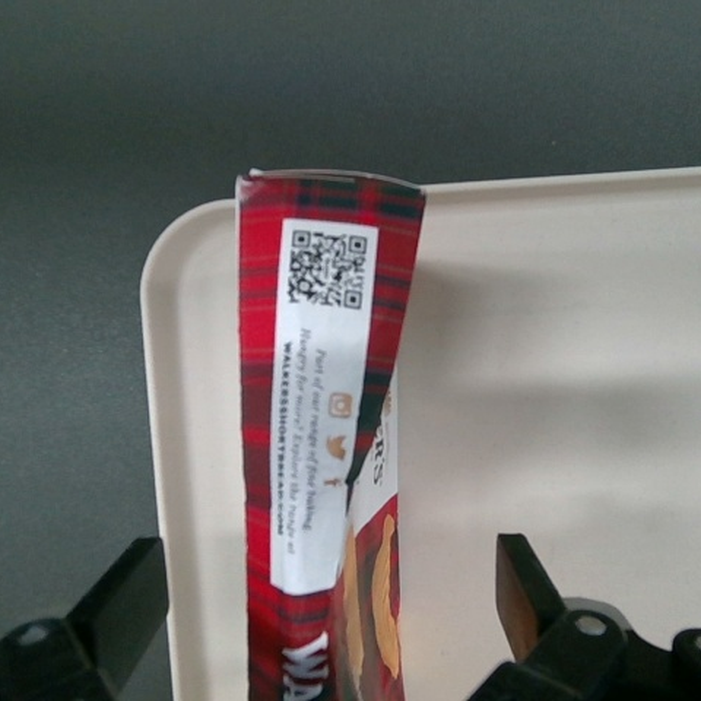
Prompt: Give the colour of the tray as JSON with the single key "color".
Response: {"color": "beige"}

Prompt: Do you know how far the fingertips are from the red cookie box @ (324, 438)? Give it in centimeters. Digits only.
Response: 7.3

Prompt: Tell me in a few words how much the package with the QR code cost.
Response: Can't tell from the photo.

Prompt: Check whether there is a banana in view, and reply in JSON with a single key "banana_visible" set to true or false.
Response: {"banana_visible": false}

